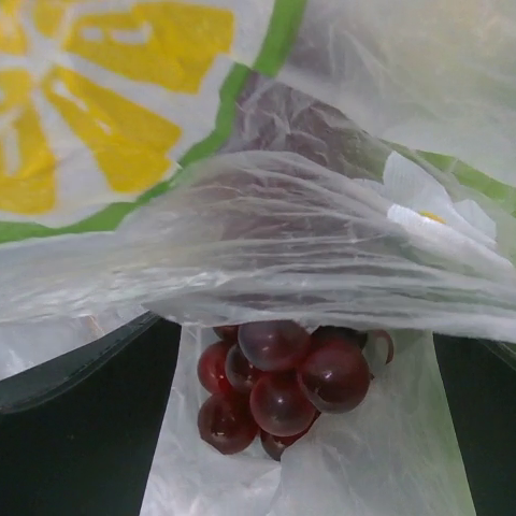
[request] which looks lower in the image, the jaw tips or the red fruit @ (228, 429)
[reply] The red fruit @ (228, 429)
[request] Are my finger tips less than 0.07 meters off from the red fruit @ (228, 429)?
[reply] Yes
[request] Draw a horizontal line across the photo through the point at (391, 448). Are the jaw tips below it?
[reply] No
